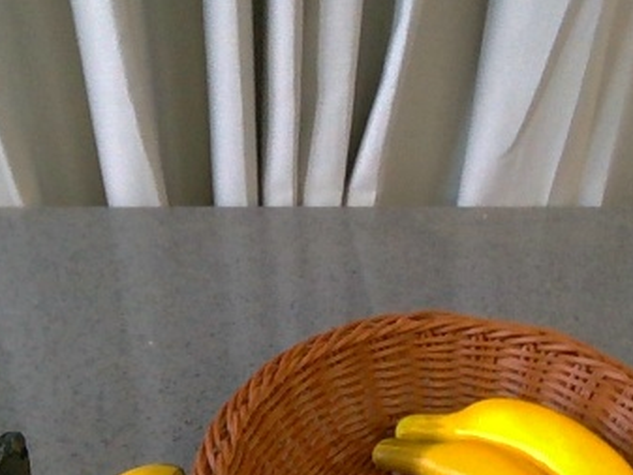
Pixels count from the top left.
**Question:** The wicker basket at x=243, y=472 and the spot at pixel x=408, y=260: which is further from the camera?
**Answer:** spot at pixel x=408, y=260

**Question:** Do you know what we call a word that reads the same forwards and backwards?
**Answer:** A palindrome

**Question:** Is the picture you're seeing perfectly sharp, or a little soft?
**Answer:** A little soft

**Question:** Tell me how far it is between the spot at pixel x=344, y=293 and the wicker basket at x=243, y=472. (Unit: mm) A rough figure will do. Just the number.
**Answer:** 243

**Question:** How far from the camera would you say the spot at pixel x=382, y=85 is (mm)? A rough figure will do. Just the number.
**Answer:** 613

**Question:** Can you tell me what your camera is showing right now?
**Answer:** I see a brown woven basket holding yellow bananas on a grey surface, with pale curtains hanging behind it.

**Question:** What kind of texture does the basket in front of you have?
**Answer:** A woven wicker texture

